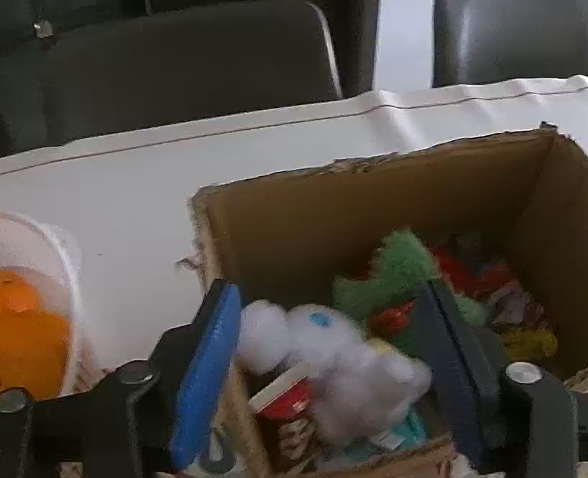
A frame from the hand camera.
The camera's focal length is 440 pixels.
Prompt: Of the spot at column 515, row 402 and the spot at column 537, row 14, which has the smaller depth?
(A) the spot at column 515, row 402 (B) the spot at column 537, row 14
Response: A

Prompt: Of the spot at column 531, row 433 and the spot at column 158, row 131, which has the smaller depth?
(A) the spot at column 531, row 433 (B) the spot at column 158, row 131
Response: A

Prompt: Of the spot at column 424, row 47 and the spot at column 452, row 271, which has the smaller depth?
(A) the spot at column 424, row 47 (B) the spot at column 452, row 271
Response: B

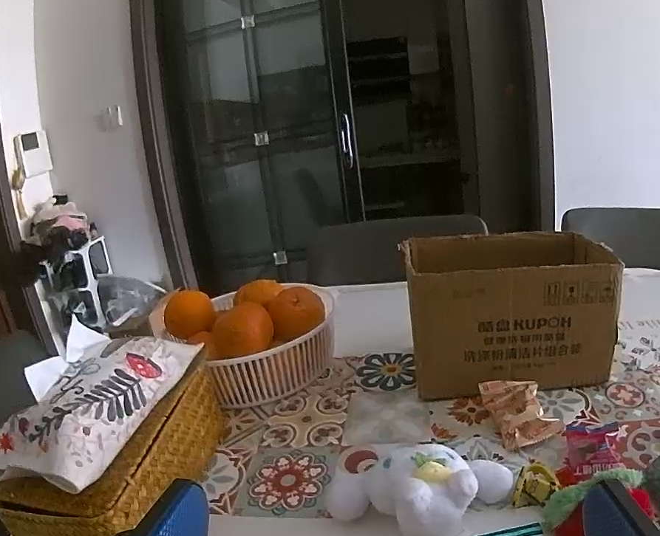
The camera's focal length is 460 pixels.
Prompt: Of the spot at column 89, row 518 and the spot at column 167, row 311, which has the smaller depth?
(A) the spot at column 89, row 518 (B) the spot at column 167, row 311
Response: A

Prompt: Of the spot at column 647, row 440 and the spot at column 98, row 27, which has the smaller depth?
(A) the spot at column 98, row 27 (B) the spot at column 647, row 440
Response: B

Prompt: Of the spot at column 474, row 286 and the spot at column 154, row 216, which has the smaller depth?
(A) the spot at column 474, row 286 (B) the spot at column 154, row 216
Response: A

